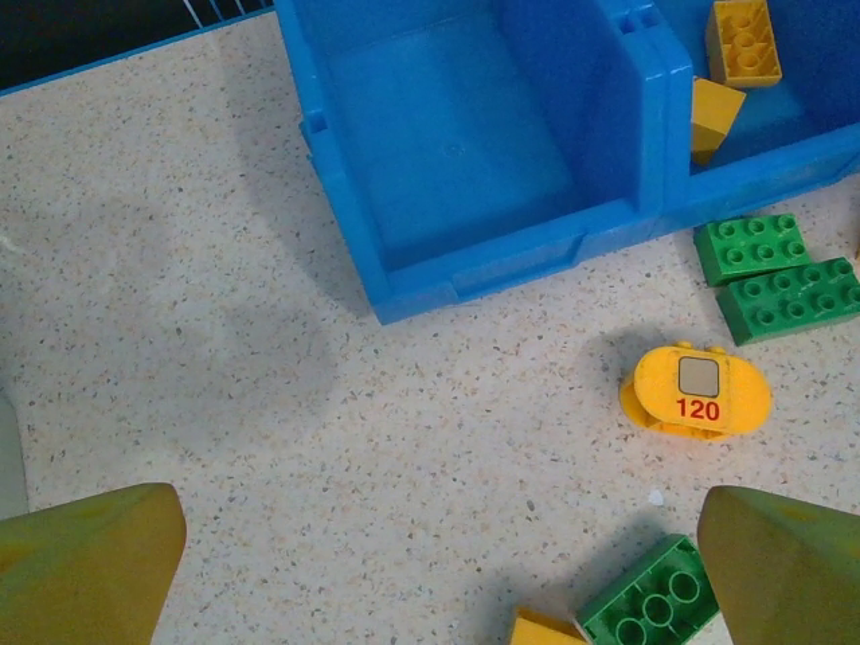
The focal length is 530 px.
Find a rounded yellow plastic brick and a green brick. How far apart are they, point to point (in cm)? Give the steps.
Rounded yellow plastic brick: at (708, 395), depth ≈ 24.9 cm
Green brick: at (747, 247), depth ≈ 28.6 cm
Gap across the image ≈ 8.7 cm
Depth gap = 28.6 - 24.9 = 3.7 cm
Total distance = √(gap across the image² + depth gap²) = √(8.7² + 3.7²) = 9.5 cm
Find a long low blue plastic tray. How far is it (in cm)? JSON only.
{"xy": [500, 141], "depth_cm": 34.3}
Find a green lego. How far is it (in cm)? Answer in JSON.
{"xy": [661, 604], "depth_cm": 23.4}
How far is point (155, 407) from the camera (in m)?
0.309
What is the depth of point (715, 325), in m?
0.292
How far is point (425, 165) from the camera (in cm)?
34.3
